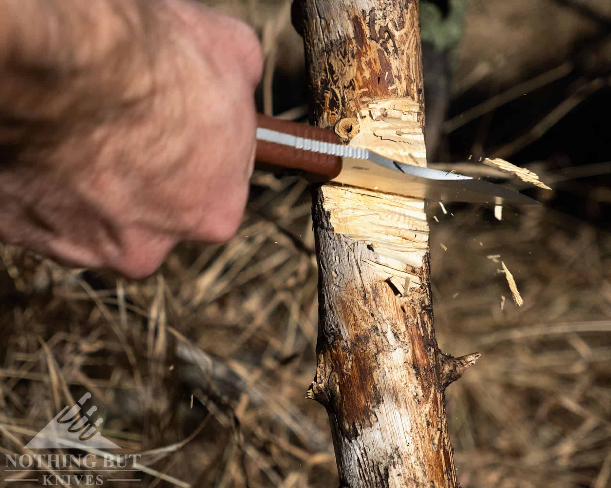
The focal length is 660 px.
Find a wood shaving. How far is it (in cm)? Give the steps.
Location: (516, 171)
Edges: (484, 158), (551, 188)
Size in the image = sqrt((551 - 484)^2 + (188 - 158)^2) = 73 px
Real size ≈ 3.4 cm
Depth = focal length * real size / size in the image = 660 * 3.4 / 73 = 30.7 cm
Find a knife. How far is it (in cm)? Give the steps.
Location: (365, 165)
Edges: (257, 141), (538, 202)
Size in the image = sqrt((538 - 257)^2 + (202 - 141)^2) = 288 px
Real size ≈ 11.2 cm
Depth = focal length * real size / size in the image = 660 * 11.2 / 288 = 25.7 cm
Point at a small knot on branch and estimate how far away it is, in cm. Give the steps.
Location: (455, 367)
Edges: (440, 378), (481, 352)
Size in the image = sqrt((481 - 440)^2 + (378 - 352)^2) = 49 px
Real size ≈ 2.0 cm
Depth = focal length * real size / size in the image = 660 * 2.0 / 49 = 26.9 cm
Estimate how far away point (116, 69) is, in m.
0.20
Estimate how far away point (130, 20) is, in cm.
19.6
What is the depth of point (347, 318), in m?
0.27
